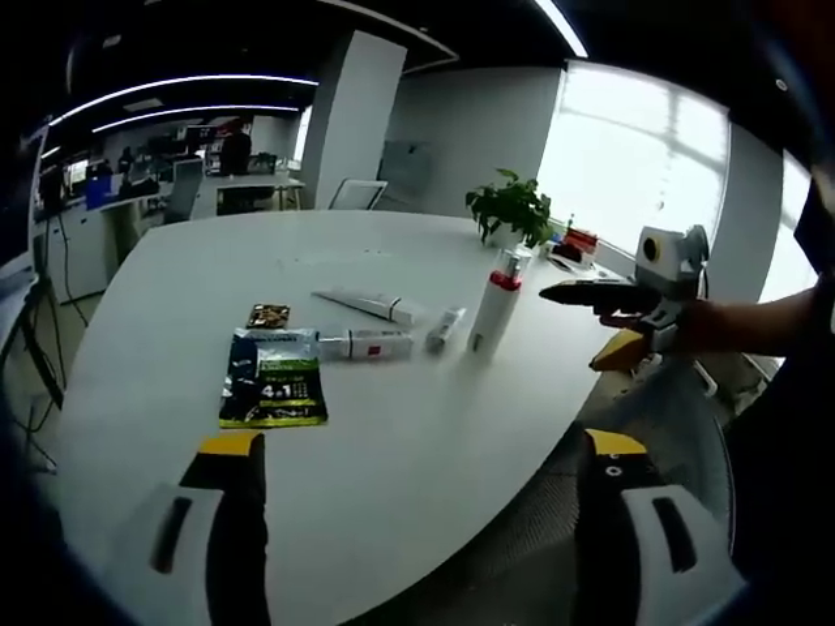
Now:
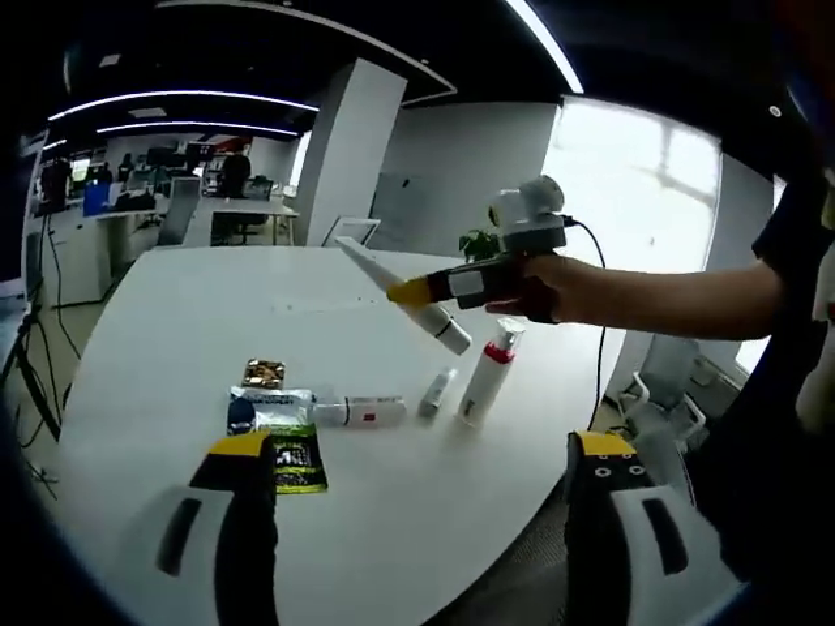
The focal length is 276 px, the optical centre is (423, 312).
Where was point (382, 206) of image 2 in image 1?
[389, 173]
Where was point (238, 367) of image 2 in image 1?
[243, 313]
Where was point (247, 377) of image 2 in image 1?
[251, 320]
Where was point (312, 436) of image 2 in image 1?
[314, 369]
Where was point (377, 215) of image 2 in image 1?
[384, 179]
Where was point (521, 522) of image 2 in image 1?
[535, 461]
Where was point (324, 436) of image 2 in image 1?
[326, 369]
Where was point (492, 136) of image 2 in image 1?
[496, 100]
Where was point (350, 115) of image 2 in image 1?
[351, 86]
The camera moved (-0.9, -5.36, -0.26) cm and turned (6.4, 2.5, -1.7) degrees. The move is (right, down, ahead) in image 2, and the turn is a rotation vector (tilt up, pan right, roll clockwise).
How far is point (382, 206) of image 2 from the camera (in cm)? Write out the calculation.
In image 1: (389, 173)
Lens distortion: too large to triangulate
Depth ~ 371.4 cm
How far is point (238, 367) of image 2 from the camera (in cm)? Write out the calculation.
In image 1: (243, 313)
Lens distortion: too large to triangulate
Depth ~ 35.3 cm
